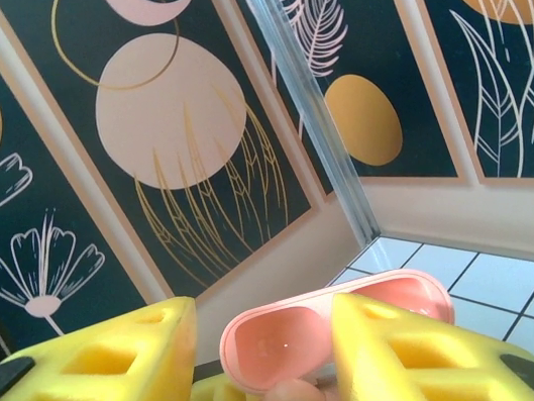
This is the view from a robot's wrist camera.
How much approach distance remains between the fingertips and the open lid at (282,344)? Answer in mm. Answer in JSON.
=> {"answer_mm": 7}
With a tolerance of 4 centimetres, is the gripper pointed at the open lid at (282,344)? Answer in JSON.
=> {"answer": true}
